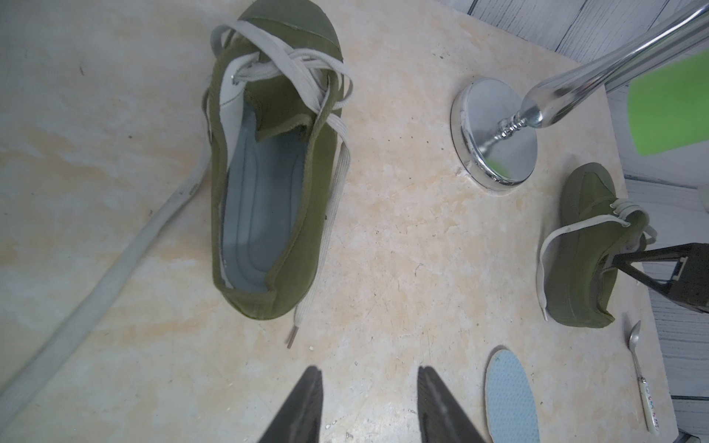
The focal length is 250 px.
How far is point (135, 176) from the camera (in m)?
0.182
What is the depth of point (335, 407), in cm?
21.6
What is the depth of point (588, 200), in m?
0.363
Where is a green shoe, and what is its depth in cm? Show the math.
Pixel: (577, 288)
Edges: (567, 325), (615, 195)
Apparent span = √((615 − 567)² + (325 − 195)²) = 139 px
True span ≈ 18.4 cm
Depth = focal length × true span / apparent span = 250 × 18.4 / 139 = 33.1 cm
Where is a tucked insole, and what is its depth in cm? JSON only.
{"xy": [264, 177], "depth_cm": 18.6}
